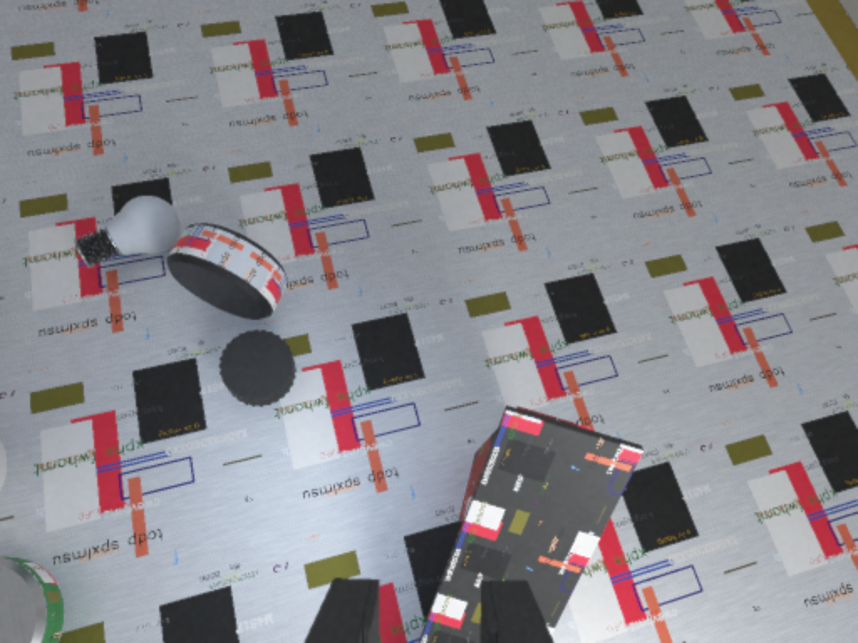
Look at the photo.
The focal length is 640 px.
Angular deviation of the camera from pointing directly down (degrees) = 23
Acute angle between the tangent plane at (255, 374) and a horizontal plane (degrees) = 0
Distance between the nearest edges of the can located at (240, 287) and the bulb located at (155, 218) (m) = 0.022
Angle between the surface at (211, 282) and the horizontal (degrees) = 90
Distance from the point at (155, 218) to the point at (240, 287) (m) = 0.108
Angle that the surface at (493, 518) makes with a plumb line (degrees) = 43
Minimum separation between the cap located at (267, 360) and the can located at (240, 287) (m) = 0.009
